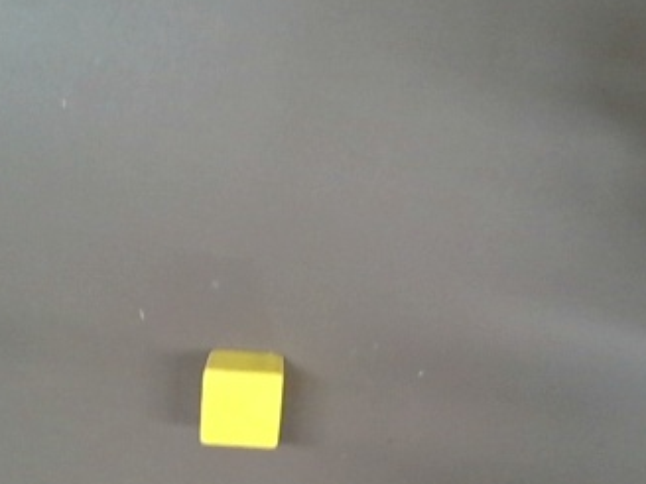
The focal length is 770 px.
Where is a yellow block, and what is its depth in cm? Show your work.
Pixel: (243, 382)
Opposite edges: (242, 351), (242, 447)
Span in pixels = 447 − 351 = 96 px
True span ≈ 6.4 cm
Distance from the camera = focal length × true span ÷ span in pixels = 770 × 6.4 ÷ 96 = 51.3 cm
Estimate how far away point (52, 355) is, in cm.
52.0
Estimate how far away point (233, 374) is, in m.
0.472
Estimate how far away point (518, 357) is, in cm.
51.7
